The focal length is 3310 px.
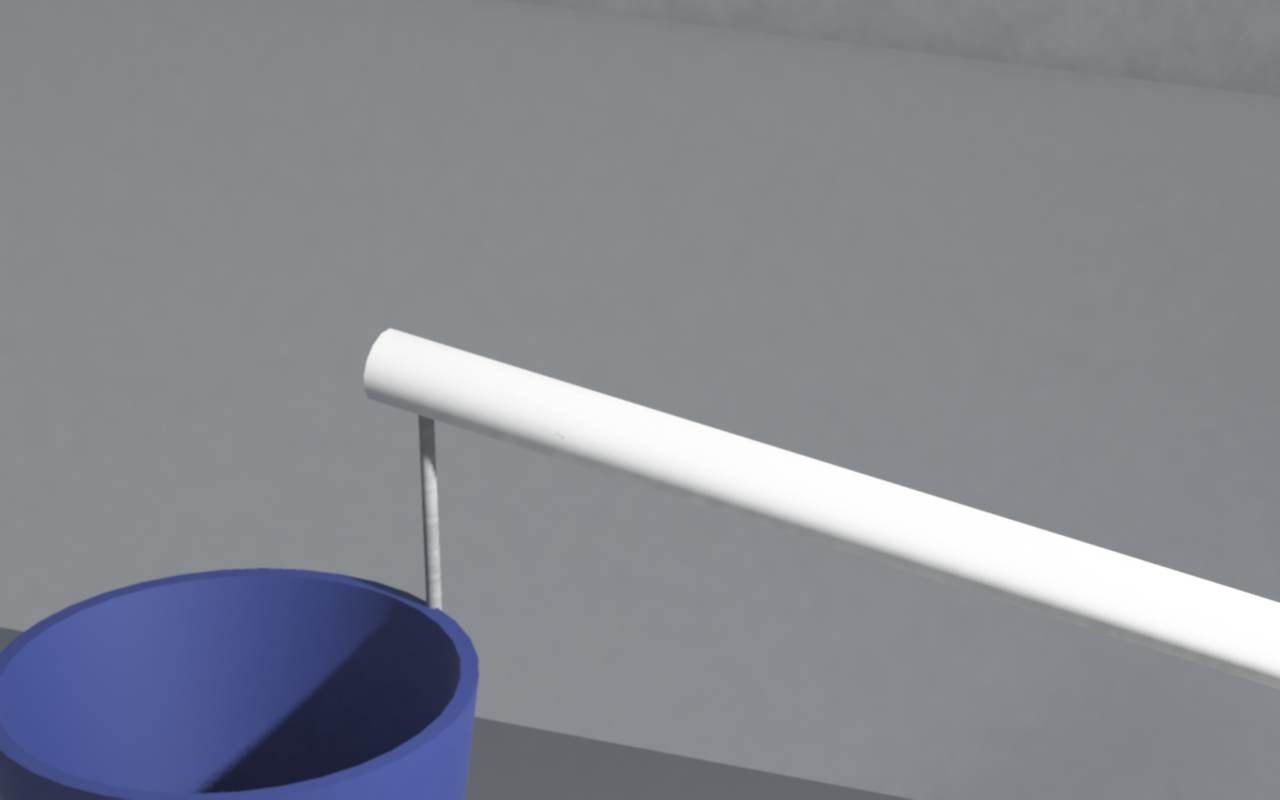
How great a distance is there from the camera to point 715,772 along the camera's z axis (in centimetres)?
113.3

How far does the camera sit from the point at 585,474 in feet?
9.90

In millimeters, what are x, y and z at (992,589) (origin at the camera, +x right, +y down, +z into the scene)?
(54, 29, 512)

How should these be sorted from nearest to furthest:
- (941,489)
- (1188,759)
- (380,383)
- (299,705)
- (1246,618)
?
(1246,618) < (380,383) < (299,705) < (1188,759) < (941,489)

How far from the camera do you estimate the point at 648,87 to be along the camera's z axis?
408.6cm

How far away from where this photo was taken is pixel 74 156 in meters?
3.87

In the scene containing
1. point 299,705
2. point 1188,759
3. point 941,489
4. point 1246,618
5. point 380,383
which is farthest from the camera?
point 941,489

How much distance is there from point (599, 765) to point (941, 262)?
7.907 ft

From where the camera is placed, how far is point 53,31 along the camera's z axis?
14.250 ft

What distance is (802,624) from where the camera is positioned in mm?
2735

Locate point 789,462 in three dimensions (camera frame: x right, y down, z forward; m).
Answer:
(0.024, 0.010, 0.525)

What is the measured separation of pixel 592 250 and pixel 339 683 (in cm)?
298.2

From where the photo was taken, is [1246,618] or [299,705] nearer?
[1246,618]

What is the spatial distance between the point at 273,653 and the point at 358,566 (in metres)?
2.27

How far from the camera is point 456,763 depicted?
0.54 metres

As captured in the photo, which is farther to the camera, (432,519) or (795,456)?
(432,519)

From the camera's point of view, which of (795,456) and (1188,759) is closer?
(795,456)

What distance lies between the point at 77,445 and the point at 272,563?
332 millimetres

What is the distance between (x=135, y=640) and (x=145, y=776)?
0.03m

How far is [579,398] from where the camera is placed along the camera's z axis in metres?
0.54

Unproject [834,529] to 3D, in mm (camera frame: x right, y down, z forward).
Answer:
(31, 20, 521)

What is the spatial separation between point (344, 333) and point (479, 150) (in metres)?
0.58

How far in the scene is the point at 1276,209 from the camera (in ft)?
11.97
